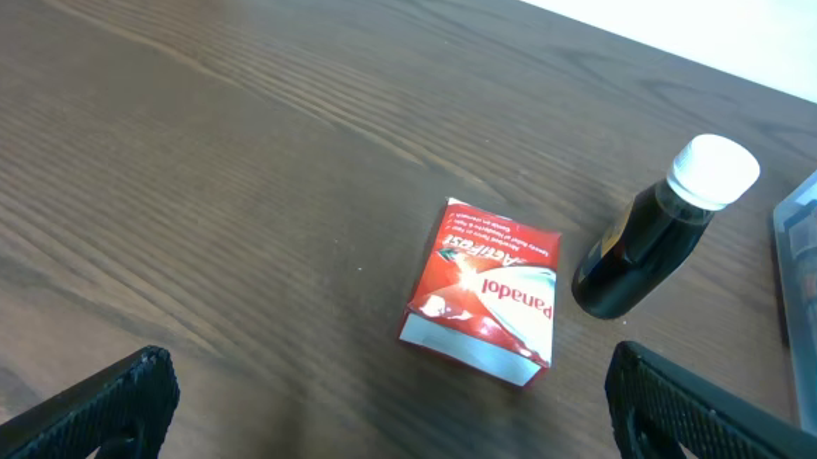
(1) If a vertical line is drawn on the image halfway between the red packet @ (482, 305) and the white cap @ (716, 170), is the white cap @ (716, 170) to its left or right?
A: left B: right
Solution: B
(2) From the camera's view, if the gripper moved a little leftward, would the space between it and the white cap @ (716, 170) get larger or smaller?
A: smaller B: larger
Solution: B
